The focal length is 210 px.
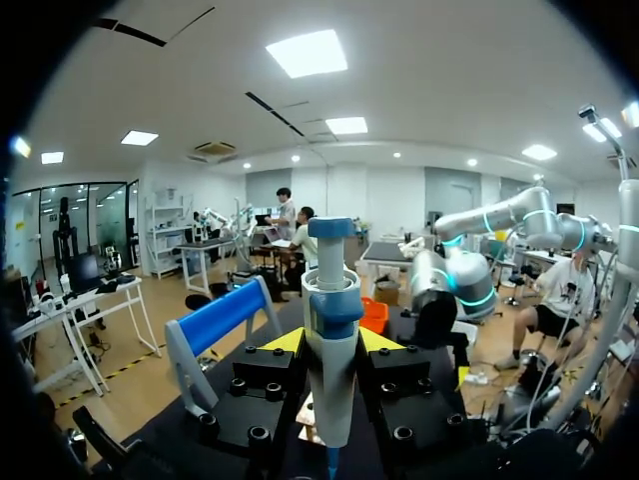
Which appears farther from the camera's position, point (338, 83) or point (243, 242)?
point (243, 242)

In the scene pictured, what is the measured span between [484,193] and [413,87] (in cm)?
442.0

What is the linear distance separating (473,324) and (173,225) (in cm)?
575.4

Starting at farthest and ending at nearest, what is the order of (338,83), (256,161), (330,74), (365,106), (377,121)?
(256,161) > (377,121) > (365,106) > (338,83) > (330,74)

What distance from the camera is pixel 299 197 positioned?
5818mm

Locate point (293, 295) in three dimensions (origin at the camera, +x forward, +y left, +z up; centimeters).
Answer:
(285.6, 51.0, -62.3)

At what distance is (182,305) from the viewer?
237.3 centimetres

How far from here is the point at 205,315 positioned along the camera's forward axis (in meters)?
0.322

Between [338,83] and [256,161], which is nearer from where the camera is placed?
[338,83]

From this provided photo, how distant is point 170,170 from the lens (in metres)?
3.578

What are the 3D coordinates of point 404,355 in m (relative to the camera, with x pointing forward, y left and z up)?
(0.067, -0.027, -0.038)

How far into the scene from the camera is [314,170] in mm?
5596

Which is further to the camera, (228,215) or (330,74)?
(228,215)

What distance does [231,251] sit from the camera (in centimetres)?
525.2

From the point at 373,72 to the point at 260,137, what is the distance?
8.260ft

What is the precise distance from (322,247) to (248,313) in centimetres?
42.4

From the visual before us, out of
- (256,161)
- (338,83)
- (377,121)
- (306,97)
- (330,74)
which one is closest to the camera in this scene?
(330,74)

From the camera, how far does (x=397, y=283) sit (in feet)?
8.695

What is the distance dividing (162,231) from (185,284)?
1295mm

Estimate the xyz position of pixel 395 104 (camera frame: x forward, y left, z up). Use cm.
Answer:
(218.0, -85.2, 188.8)

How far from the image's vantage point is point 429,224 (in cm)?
509.6

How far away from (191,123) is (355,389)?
354.0 centimetres

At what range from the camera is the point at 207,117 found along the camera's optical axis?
2.176 metres
